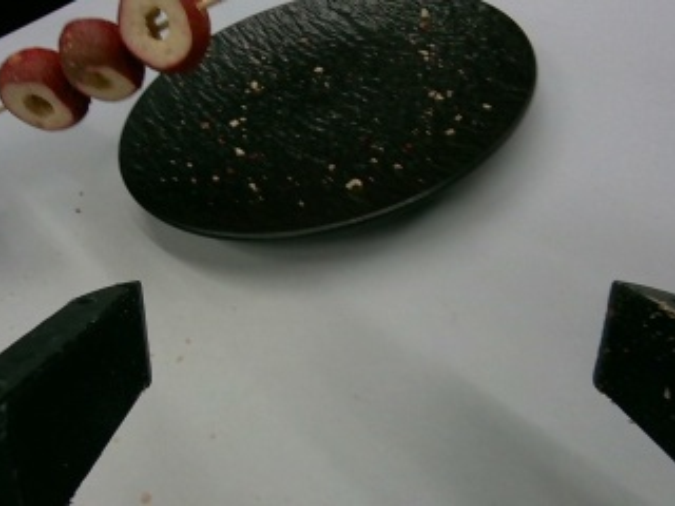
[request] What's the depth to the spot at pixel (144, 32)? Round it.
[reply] 15 centimeters
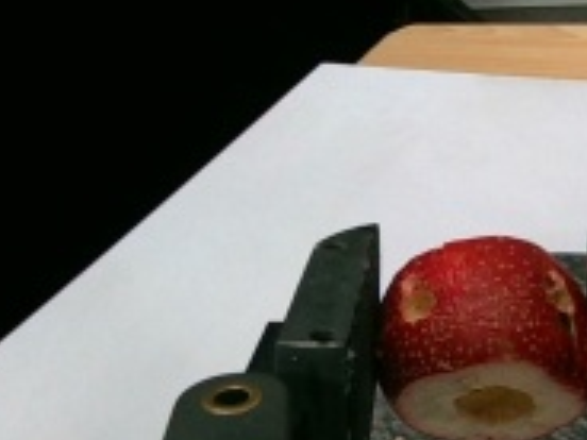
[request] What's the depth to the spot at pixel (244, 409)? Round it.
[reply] 7 centimeters
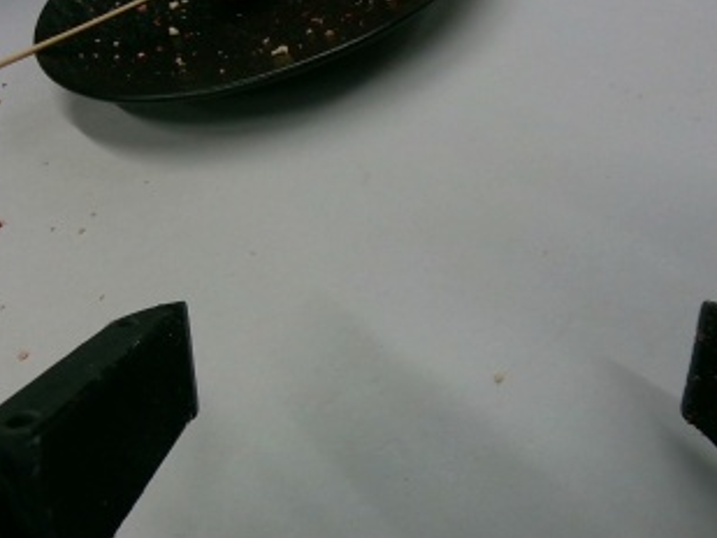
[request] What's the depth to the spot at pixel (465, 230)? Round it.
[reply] 14 centimeters
